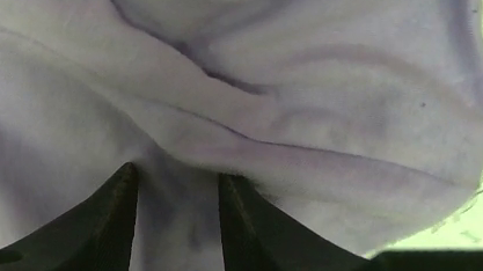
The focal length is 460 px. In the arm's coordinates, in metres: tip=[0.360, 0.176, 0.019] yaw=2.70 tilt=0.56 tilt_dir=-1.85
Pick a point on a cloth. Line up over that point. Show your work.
Cloth: at (48, 8)
Where the gripper would land: (176, 173)
Gap right in the picture ≈ -0.035 m
Gap up in the picture ≈ 0.053 m
Picture right, in the arm's axes = (cos(yaw), sin(yaw)) = (cos(2.70), sin(2.70)) = (-0.904, 0.427)
Picture up, in the arm's axes = (-sin(yaw), cos(yaw)) = (-0.427, -0.904)
Move = gap right × picture right + gap up × picture up = -0.035 × (-0.904, 0.427) + 0.053 × (-0.427, -0.904) = (0.009, -0.063) m
New position = tip + move = (0.360, 0.176) + (0.009, -0.063) = (0.369, 0.113) m
Length of the move = √(0.009² + (-0.063)²) = 0.064 m
Lined up before the move (within 0.02 m)? 0.064 ≥ 0.02, so no
